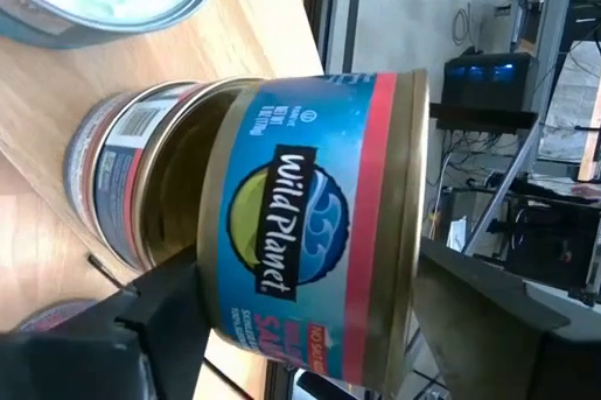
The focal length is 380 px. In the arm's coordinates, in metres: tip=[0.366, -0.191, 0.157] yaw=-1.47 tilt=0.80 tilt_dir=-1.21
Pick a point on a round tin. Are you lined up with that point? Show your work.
Round tin: at (313, 200)
Spot straight below the gripper: (126, 197)
Error right in the picture ≈ -0.021 m (measured in the arm's xy plane; from this camera angle, the point appears right of the landing spot)
Error up in the picture ≈ 0.021 m
Picture right, in the arm's axes = (cos(yaw), sin(yaw)) = (cos(-1.47), sin(-1.47)) = (0.101, -0.995)
Picture up, in the arm's axes = (-sin(yaw), cos(yaw)) = (0.995, 0.101)
Move = error right * picture right + error up * picture up = -0.021 * (0.101, -0.995) + 0.021 * (0.995, 0.101) = (0.019, 0.023) m
Target = tip + move = (0.366, -0.191) + (0.019, 0.023) = (0.385, -0.168) m
Length of the move = sqrt(0.019^2 + 0.023^2) = 0.030 m
Lined up (within 0.02 m)? 0.030 >= 0.02, so no
